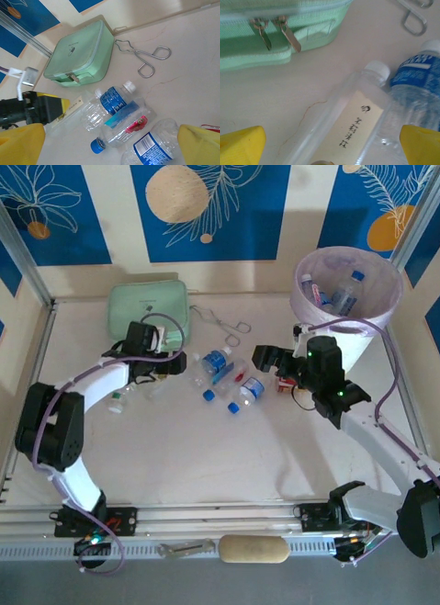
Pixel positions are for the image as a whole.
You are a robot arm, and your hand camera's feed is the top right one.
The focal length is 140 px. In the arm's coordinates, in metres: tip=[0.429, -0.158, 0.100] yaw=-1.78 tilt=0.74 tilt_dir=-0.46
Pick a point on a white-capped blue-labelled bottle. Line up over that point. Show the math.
White-capped blue-labelled bottle: at (417, 79)
Going straight down, the gripper lands at: (324, 129)
Gap right in the image: about 0.104 m
Gap up in the image: about 0.051 m
Image right, in the arm's axes = (cos(yaw), sin(yaw)) = (cos(-1.78), sin(-1.78)) = (-0.208, -0.978)
Image up, in the arm's axes = (-sin(yaw), cos(yaw)) = (0.978, -0.208)
Move = gap right * image right + gap up * image up = 0.104 * (-0.208, -0.978) + 0.051 * (0.978, -0.208) = (0.028, -0.112) m
Goal = tip + move = (0.429, -0.158) + (0.028, -0.112) = (0.457, -0.270) m
Length of the move = sqrt(0.028^2 + (-0.112)^2) = 0.115 m
Already lined up (within 0.02 m)? 0.115 >= 0.02, so no
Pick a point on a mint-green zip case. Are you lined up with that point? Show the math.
Mint-green zip case: at (271, 34)
Going straight down, the gripper lands at: (324, 129)
Gap right in the image: about -0.050 m
Gap up in the image: about 0.080 m
Image right, in the arm's axes = (cos(yaw), sin(yaw)) = (cos(-1.78), sin(-1.78)) = (-0.208, -0.978)
Image up, in the arm's axes = (-sin(yaw), cos(yaw)) = (0.978, -0.208)
Move = gap right * image right + gap up * image up = -0.050 * (-0.208, -0.978) + 0.080 * (0.978, -0.208) = (0.089, 0.032) m
Goal = tip + move = (0.429, -0.158) + (0.089, 0.032) = (0.518, -0.126) m
Length of the move = sqrt(0.089^2 + 0.032^2) = 0.095 m
Lined up (within 0.02 m)? 0.095 >= 0.02, so no
